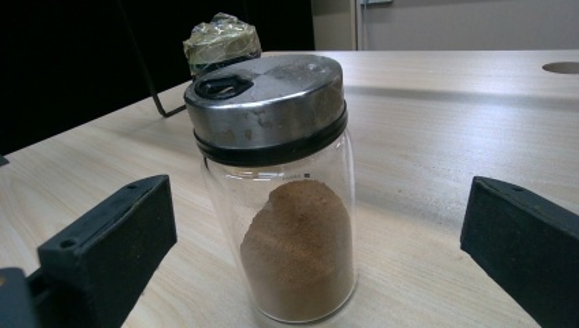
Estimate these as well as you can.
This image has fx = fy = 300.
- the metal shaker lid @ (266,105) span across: 4.7 cm
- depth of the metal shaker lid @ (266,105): 8.2 cm
